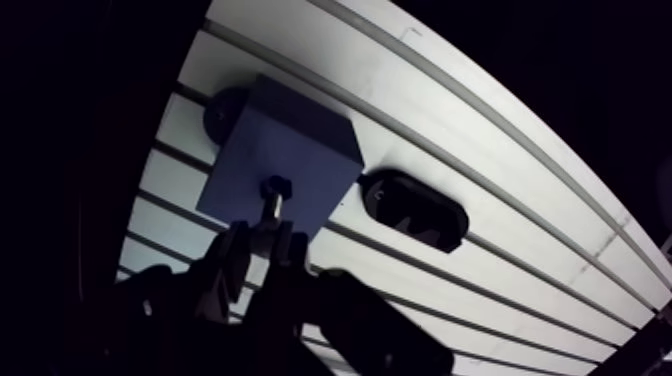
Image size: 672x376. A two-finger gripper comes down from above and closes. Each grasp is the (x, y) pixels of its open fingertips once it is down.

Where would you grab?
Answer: [[397, 238], [444, 181]]

